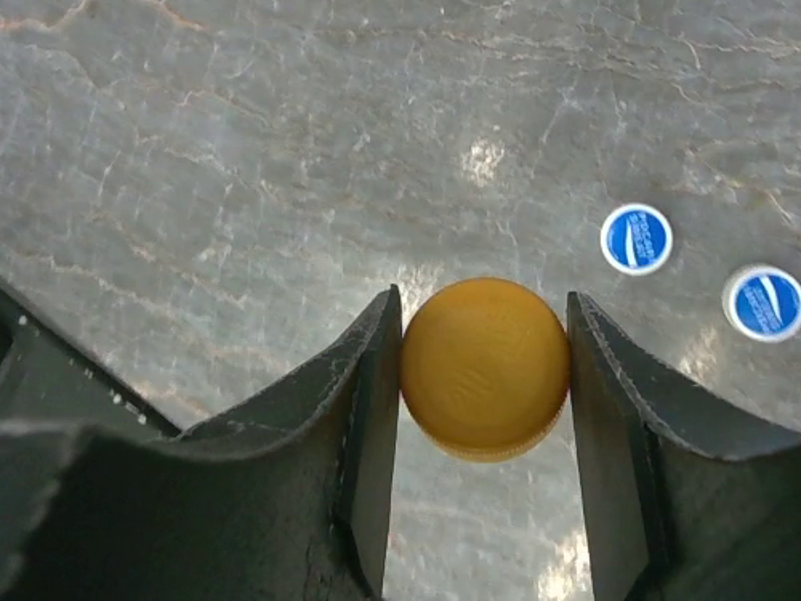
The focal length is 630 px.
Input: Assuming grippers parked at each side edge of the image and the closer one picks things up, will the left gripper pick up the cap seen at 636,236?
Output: No
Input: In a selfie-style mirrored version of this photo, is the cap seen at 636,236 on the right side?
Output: No
